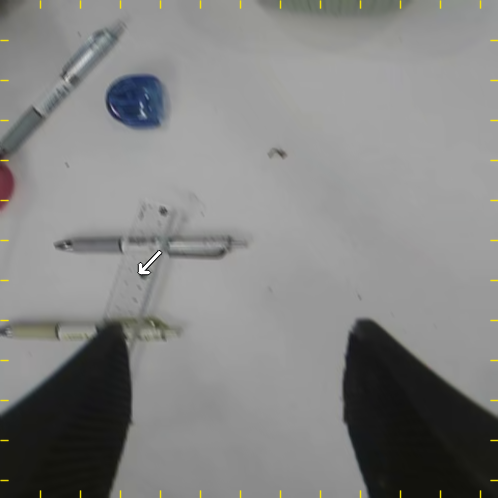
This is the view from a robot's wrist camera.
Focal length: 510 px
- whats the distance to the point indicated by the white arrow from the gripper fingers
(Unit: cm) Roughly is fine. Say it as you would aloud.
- Twenty-seven centimetres.
